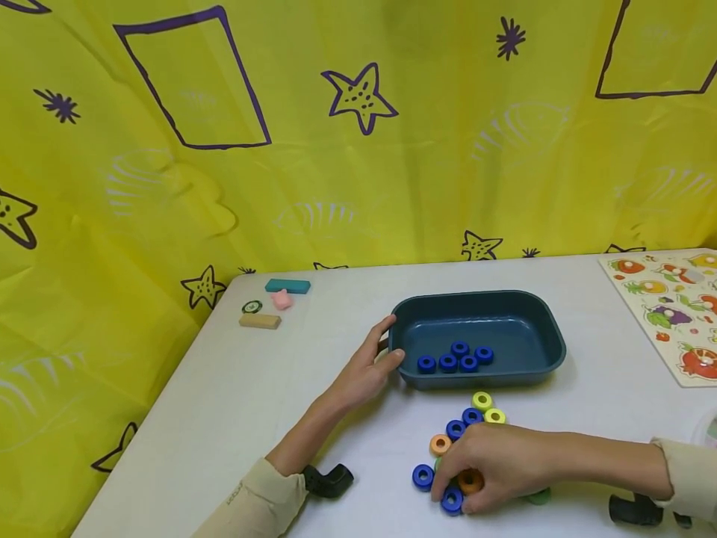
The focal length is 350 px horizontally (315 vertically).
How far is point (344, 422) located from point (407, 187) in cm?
42.3

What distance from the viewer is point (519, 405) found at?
0.462 metres

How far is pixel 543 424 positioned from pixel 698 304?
0.353 metres

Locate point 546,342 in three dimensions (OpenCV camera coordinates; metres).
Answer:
(0.289, 0.126, 0.515)

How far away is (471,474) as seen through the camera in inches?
15.45

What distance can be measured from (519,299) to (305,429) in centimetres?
40.4

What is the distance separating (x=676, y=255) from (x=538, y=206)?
11.39 inches

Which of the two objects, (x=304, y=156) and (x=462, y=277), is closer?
(x=304, y=156)

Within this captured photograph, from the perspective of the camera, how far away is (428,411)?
1.606ft

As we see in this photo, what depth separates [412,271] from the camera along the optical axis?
735 mm

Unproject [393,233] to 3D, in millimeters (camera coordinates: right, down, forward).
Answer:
(70, -78, 687)

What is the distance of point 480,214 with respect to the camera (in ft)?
2.083

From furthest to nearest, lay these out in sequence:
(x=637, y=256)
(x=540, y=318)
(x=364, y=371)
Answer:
1. (x=637, y=256)
2. (x=540, y=318)
3. (x=364, y=371)

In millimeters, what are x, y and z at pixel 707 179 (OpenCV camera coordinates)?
(564, -161, 510)

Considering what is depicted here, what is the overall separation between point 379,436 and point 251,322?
1.106ft

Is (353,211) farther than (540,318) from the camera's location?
Yes

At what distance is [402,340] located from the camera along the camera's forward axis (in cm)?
58.8

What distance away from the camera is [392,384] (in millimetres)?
534

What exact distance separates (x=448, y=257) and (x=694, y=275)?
17.05 inches

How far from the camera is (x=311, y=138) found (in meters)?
0.557

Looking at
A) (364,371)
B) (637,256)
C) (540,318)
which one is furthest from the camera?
(637,256)

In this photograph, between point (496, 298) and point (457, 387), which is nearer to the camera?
point (457, 387)

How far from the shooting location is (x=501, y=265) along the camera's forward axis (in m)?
0.687
